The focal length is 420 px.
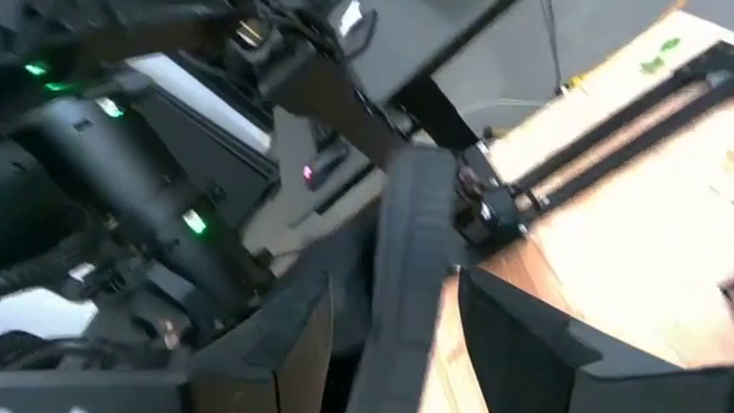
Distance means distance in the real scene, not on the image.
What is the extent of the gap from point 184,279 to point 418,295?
9.0cm

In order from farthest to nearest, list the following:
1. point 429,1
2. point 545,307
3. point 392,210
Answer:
point 429,1 > point 392,210 > point 545,307

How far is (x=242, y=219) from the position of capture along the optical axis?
322.2 cm

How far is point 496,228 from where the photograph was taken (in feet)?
1.955

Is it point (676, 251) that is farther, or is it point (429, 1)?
point (429, 1)

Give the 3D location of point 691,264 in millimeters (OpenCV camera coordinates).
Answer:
(344, 62, 445)

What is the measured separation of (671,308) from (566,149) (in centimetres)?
25.8

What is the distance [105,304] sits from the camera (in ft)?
0.505

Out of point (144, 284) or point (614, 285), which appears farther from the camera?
point (614, 285)

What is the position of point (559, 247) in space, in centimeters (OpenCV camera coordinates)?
(25.4, 5.5, 55.6)

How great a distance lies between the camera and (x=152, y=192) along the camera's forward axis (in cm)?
16.7

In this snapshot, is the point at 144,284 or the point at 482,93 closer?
the point at 144,284

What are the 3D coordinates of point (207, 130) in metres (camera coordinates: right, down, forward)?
(-1.117, -0.535, 2.930)

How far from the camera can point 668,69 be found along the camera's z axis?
581mm

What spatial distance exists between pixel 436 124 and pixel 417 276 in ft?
2.498

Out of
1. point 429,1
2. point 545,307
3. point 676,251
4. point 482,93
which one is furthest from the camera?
point 482,93

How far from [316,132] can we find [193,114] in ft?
7.217

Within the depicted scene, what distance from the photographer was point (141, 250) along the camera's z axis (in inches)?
6.55

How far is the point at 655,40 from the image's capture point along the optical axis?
62.4cm

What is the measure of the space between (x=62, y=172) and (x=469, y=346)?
0.526 ft

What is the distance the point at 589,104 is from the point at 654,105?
0.309 feet

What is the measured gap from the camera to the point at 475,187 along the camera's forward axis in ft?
2.050

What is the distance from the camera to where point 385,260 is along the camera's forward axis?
0.148m
